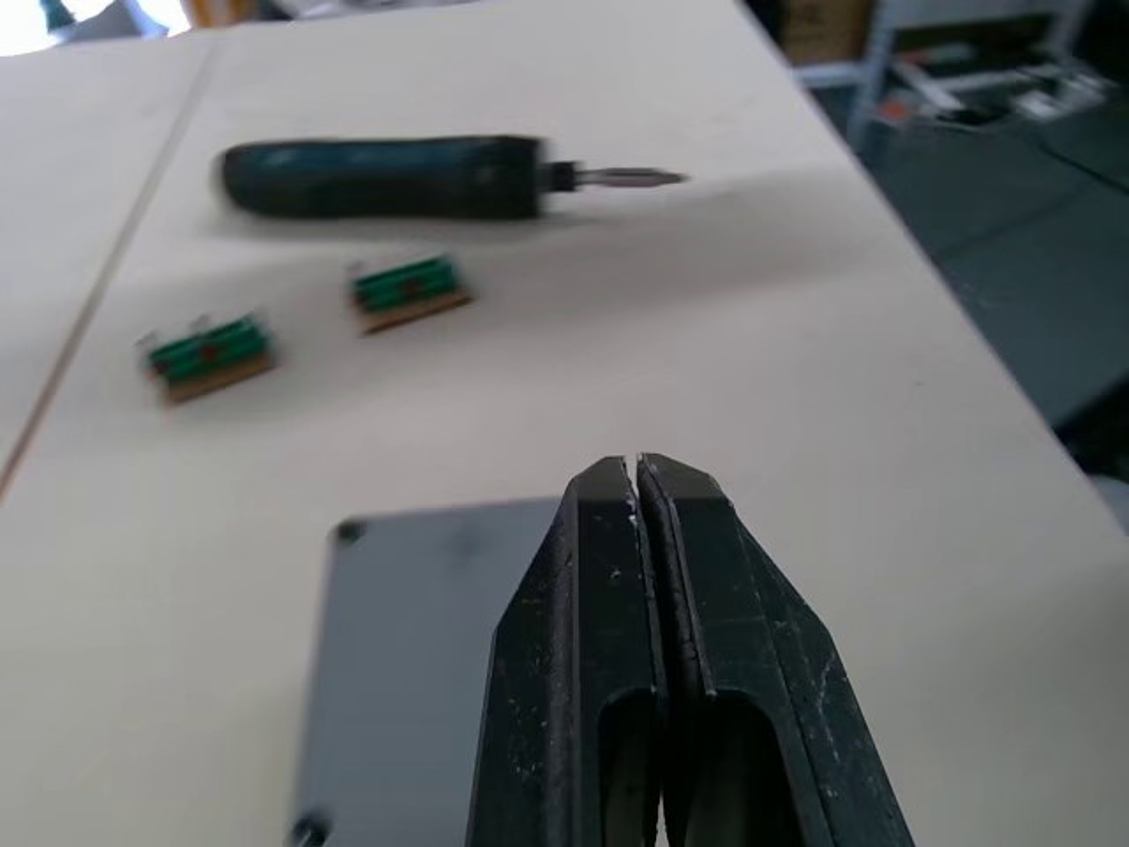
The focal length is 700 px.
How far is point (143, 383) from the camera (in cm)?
28.7
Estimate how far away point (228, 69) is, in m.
0.492
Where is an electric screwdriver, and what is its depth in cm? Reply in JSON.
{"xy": [480, 177], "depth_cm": 31.9}
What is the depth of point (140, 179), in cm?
39.9
